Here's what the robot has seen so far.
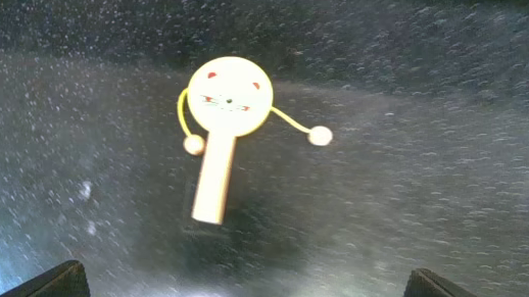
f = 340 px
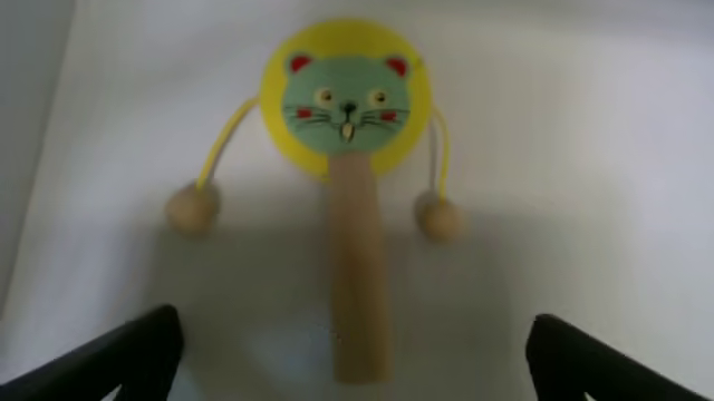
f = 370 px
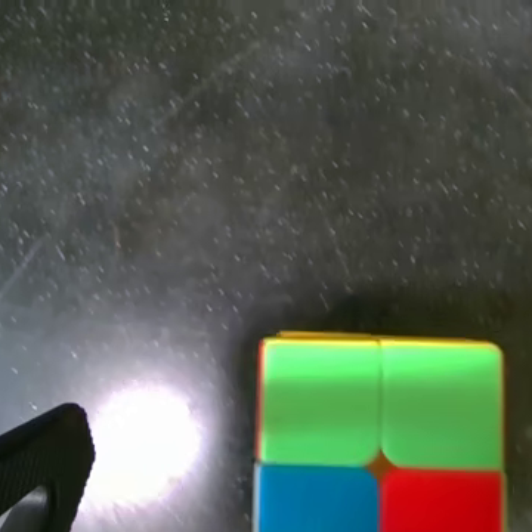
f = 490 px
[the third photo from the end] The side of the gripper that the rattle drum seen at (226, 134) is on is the left.
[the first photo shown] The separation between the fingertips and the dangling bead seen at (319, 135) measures 124 mm.
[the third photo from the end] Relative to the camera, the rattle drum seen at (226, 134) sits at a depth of 196 mm.
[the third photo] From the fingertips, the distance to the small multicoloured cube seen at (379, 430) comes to 12 mm.
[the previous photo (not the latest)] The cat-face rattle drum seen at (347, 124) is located 54 mm from the end effector's fingertips.
